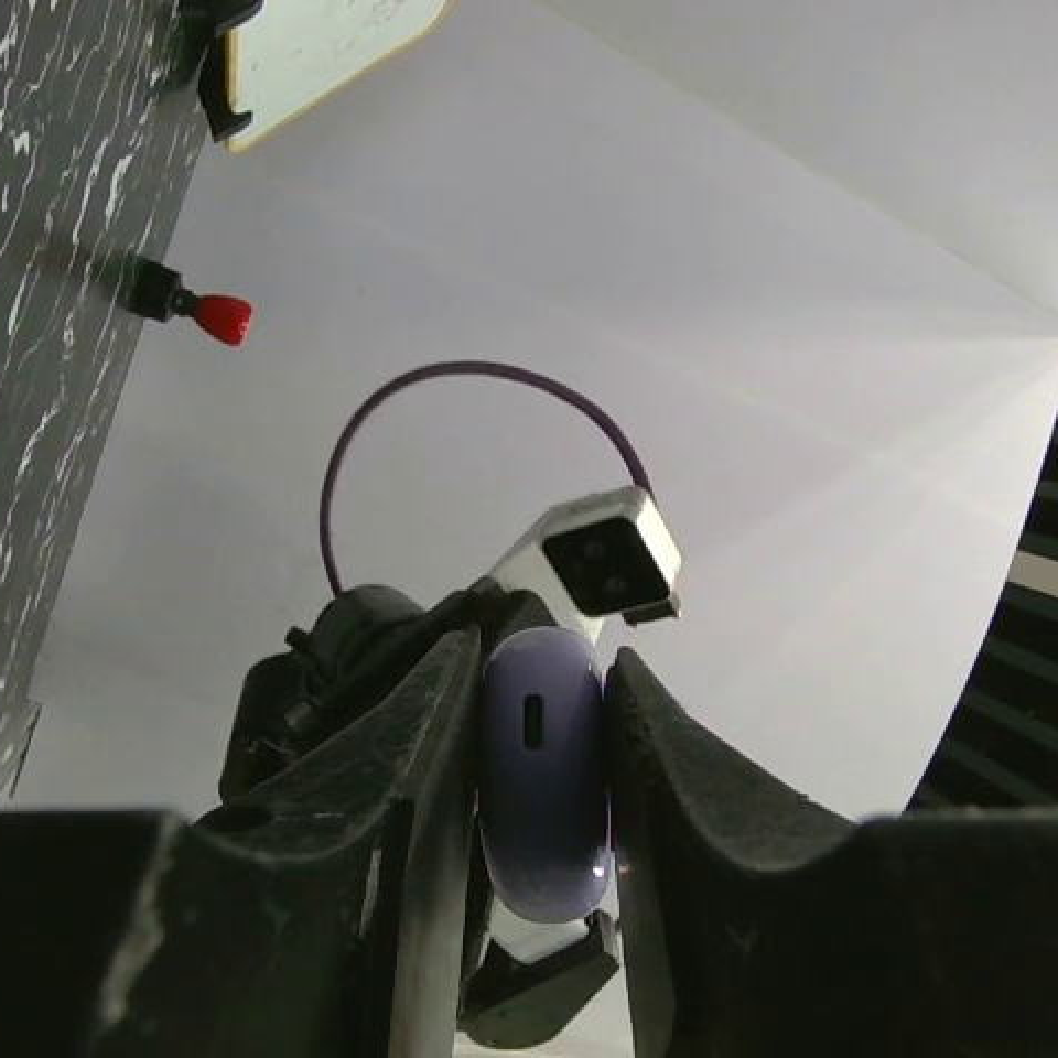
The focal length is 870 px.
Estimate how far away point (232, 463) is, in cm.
76.1
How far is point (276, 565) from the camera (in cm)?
78.9
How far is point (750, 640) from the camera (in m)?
0.94
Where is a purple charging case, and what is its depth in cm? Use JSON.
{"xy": [545, 814], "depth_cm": 12.5}
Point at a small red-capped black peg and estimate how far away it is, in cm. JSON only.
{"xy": [162, 296], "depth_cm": 61.1}
